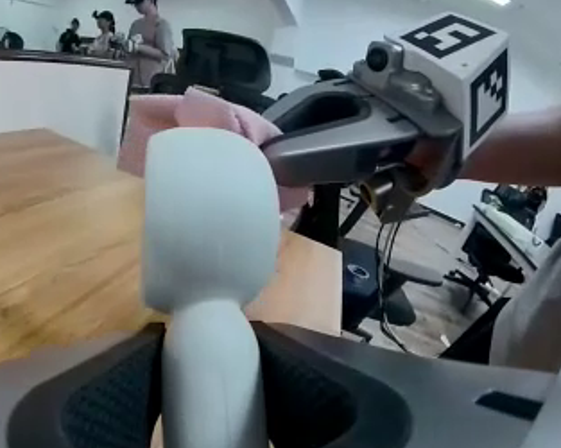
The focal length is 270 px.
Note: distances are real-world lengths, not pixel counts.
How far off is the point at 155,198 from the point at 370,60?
18.3 centimetres

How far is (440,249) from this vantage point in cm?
327.6

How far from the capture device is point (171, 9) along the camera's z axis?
3.476m

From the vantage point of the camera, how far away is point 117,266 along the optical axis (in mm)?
326

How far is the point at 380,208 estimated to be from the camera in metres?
0.229

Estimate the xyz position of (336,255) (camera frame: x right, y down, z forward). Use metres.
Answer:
(0.119, 0.067, 0.599)

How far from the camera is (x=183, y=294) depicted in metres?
0.095

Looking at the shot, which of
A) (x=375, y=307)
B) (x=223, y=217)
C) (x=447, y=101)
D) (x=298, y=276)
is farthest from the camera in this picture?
(x=375, y=307)

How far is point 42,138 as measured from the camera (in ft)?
1.869

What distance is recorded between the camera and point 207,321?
92 millimetres

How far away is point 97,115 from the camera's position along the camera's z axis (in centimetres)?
87.9

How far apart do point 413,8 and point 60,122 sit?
4.772 metres

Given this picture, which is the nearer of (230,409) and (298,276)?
(230,409)

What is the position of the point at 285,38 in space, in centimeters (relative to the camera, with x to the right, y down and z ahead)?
(22.5, -282.9, 366.7)

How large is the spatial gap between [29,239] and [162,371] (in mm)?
373

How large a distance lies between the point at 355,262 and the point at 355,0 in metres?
4.111

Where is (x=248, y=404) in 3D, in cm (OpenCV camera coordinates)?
(-0.7, 5.6, 7.7)

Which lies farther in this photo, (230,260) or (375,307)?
(375,307)

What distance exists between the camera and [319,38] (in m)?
3.628

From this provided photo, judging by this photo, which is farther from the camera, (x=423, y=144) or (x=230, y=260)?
(x=423, y=144)

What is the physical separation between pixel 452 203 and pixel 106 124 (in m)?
4.822

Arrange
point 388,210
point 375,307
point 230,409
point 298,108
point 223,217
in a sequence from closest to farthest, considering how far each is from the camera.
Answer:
point 230,409 → point 223,217 → point 298,108 → point 388,210 → point 375,307

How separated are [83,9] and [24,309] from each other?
19.539ft
